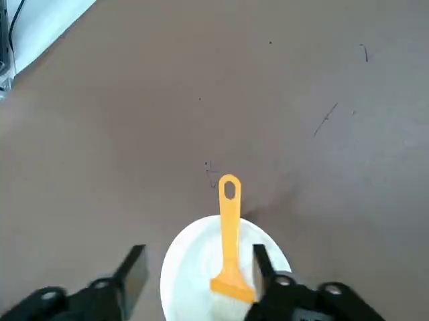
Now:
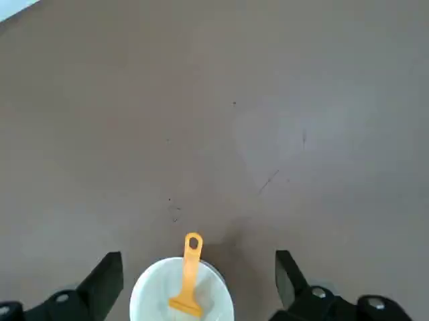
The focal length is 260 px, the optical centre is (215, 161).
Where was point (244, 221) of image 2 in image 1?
[299, 173]
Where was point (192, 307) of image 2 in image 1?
[240, 289]
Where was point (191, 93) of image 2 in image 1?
[220, 47]
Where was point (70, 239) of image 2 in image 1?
[106, 222]
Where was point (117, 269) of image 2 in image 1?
on the gripper
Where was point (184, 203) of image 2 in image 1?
[223, 164]
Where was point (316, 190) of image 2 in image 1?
[396, 116]
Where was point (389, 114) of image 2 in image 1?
out of view
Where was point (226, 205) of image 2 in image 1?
[274, 158]
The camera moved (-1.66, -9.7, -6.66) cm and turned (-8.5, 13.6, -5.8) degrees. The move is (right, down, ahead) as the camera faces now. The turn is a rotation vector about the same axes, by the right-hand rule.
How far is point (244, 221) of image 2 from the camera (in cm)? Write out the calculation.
In image 1: (299, 173)
Lens distortion: small
Without the rotation = (299, 173) rotated by (8.5, -13.6, 5.8) degrees = (235, 140)
Parallax in y = 140 - 221 = -81 px
Pixels from centre = 140 - 161 = -21 px
Depth = (focal length * move down - pixels from centre * move ahead) / parallax = (260 * (-9.7) - (-21) * (-6.66)) / (-81) = (-2522 - 139.86) / (-81) = -2661.86 / (-81) = 32.9 cm
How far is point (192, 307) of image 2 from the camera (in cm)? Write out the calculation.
In image 1: (240, 289)
Lens distortion: small
Without the rotation = (240, 289) rotated by (8.5, -13.6, 5.8) degrees = (168, 244)
Parallax in y = 244 - 307 = -63 px
Pixels from centre = 244 - 161 = 83 px
Depth = (focal length * move down - pixels from centre * move ahead) / parallax = (260 * (-9.7) - 83 * (-6.66)) / (-63) = (-2522 - (-552.78)) / (-63) = -1969.22 / (-63) = 31.3 cm
